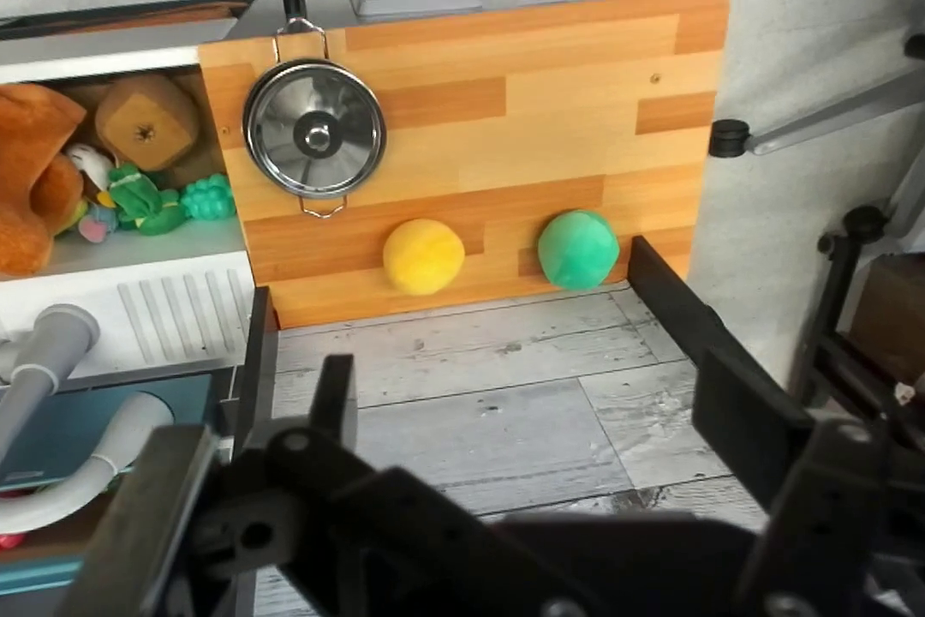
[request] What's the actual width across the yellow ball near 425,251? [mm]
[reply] That'd be about 67 mm.
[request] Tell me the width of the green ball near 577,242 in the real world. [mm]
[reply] 63 mm wide.
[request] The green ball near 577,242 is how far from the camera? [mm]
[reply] 498 mm.
